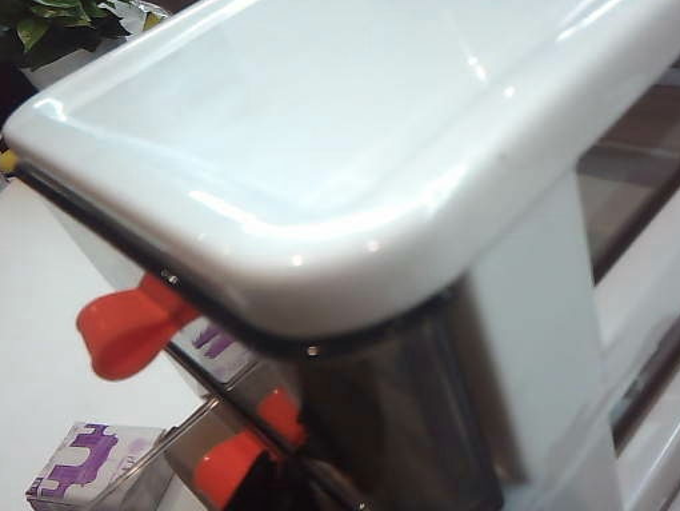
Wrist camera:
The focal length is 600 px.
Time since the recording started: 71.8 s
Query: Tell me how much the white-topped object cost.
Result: Can't tell from a photo.
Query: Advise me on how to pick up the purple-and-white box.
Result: Grip it gently by two opposite sides so that it doesn't get crushed.
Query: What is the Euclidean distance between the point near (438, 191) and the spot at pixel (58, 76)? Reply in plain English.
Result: About 88.1 cm apart.
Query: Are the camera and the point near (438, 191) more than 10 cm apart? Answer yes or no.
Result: No
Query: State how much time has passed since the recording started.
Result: 71.8 s
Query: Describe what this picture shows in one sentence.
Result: A tilted, blurry close-up shows a glossy white-topped appliance or container with dark sides and red-orange handle-like parts, with a purple-and-white box on a white surface beside it and green leaves in the background.
